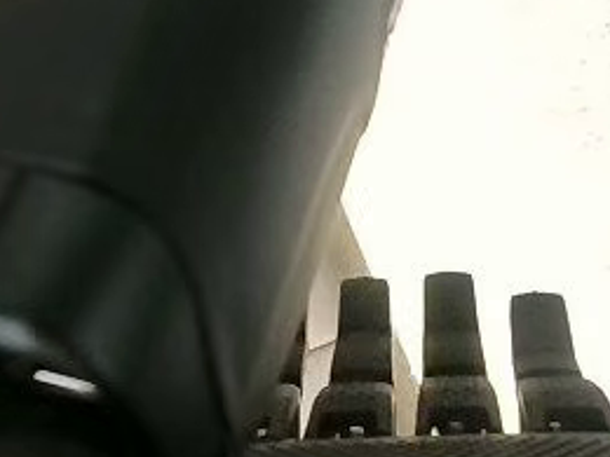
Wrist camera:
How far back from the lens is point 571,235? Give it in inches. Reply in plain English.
From the viewpoint of this photo, point 571,235 is 22.3 in away.

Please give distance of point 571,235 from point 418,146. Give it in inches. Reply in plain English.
Measured in 3D, the distance from point 571,235 to point 418,146 is 5.7 in.

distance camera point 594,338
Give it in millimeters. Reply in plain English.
Point 594,338 has a depth from the camera of 576 mm.

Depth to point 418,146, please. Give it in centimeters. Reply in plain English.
From where the picture was taken, point 418,146 is about 58.7 cm away.

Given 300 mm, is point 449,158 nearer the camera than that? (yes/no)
no

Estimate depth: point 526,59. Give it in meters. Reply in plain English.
In this image, the depth of point 526,59 is roughly 0.552 m.

